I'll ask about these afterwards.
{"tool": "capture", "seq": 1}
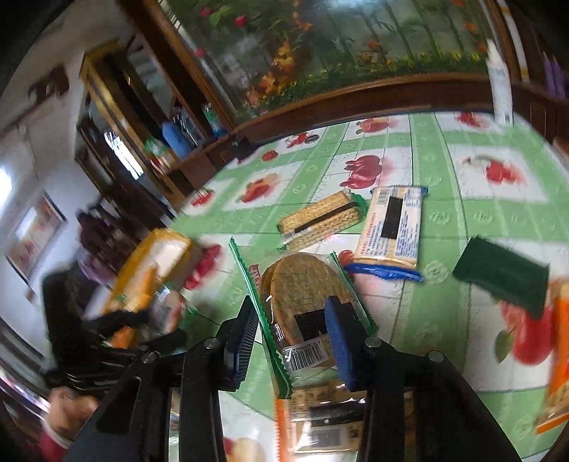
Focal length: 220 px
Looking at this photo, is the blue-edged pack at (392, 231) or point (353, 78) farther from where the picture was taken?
point (353, 78)
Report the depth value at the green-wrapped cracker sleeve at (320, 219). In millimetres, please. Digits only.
237
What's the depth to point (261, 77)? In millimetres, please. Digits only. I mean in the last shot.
1016
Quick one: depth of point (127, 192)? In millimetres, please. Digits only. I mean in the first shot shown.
926
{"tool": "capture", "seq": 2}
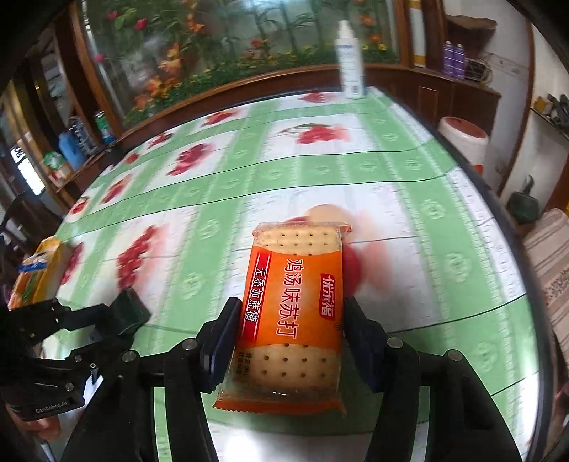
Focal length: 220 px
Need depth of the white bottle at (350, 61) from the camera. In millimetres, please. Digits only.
291
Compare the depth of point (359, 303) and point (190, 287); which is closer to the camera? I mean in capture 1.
point (359, 303)
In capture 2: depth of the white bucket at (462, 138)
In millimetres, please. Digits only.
641
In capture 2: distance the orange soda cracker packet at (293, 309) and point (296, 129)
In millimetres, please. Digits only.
275
